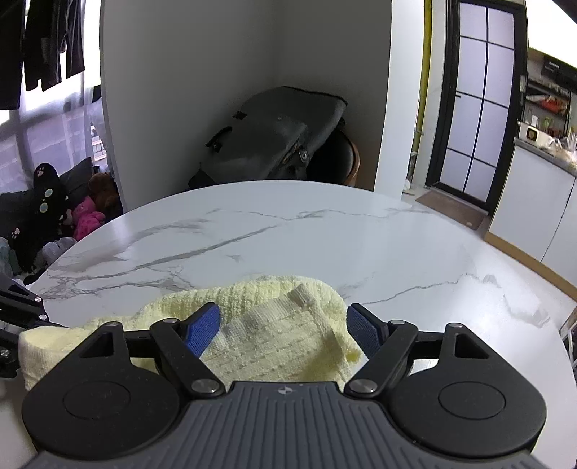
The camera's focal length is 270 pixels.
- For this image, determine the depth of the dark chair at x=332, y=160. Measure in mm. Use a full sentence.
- The estimated depth of the dark chair at x=332, y=160 from the camera is 698 millimetres.
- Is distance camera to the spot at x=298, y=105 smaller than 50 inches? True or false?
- true
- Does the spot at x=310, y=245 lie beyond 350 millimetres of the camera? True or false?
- false
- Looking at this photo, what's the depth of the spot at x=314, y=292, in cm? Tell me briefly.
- The depth of the spot at x=314, y=292 is 15.1 centimetres.
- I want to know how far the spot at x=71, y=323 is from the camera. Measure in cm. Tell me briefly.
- The spot at x=71, y=323 sits 17.2 centimetres from the camera.
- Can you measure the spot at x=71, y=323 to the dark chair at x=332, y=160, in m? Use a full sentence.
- Measured in 3D, the distance from the spot at x=71, y=323 to the dark chair at x=332, y=160 is 0.682 metres.
